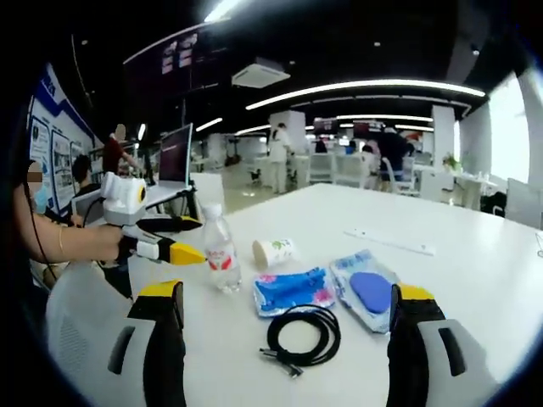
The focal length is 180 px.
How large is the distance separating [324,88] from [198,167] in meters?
4.196

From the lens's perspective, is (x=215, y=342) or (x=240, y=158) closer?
(x=215, y=342)

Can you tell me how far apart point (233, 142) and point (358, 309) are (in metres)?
5.932

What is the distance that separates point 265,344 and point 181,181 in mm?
617

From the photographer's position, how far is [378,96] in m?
3.840

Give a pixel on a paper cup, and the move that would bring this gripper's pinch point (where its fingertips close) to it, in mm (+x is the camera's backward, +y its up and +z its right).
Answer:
[275, 252], offset (-241, -41, -27)

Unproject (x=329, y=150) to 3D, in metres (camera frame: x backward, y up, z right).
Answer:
(-3.267, 1.078, 0.901)

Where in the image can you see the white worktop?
(475, 280)

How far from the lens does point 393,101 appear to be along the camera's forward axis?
4.062 metres

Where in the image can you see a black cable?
(299,334)

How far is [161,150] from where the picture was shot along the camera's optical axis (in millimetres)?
721

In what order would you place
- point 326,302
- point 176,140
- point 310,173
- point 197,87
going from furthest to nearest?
1. point 310,173
2. point 176,140
3. point 197,87
4. point 326,302

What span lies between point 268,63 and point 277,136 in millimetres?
1532

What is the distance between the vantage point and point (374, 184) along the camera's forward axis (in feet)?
8.328

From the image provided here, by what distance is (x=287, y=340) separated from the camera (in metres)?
0.211

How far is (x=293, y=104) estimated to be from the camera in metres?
5.334

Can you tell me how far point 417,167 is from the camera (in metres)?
2.375

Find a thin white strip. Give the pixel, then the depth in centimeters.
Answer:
(389, 241), 44.6 centimeters

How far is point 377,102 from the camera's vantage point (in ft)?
14.550

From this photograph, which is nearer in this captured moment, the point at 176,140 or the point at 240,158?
the point at 176,140

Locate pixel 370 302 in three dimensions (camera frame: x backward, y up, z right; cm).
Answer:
(-25.1, -16.6, 15.1)

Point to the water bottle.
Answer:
[222, 252]

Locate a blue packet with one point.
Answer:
(292, 292)
